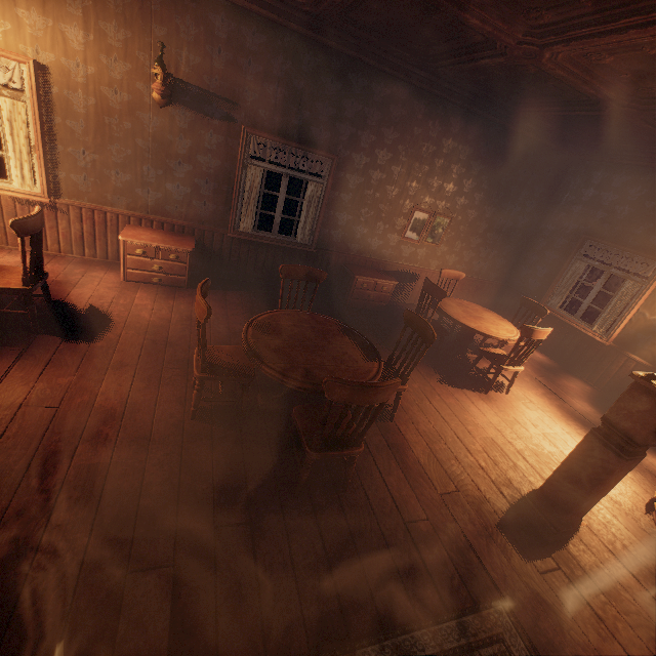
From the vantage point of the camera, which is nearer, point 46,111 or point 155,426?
point 155,426

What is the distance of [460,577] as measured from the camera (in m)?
2.46

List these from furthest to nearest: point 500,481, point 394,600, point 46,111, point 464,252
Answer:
1. point 464,252
2. point 46,111
3. point 500,481
4. point 394,600

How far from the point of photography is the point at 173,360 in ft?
12.1

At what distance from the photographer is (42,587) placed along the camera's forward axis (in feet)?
5.87

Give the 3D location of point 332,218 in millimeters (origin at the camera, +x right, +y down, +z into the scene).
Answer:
(85, -2015, 6055)

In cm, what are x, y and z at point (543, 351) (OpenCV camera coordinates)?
(472, 50, 717)

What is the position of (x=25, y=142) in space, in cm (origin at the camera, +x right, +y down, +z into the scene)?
(-393, -240, 426)

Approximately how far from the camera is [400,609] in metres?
2.17

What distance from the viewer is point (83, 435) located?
262 cm

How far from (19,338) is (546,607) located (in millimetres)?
5221

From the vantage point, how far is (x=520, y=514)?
3.13 m

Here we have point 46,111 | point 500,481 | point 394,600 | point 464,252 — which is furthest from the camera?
point 464,252

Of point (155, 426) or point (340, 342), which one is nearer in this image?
point (155, 426)

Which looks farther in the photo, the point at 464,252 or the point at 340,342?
the point at 464,252

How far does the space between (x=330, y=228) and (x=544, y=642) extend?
18.9 feet

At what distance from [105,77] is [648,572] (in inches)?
314

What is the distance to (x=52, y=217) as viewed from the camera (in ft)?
15.6

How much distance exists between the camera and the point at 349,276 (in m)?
6.38

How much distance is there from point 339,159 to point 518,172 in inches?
153

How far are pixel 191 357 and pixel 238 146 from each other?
3.36 meters

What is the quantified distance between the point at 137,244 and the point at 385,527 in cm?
471

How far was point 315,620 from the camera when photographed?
1.99 m
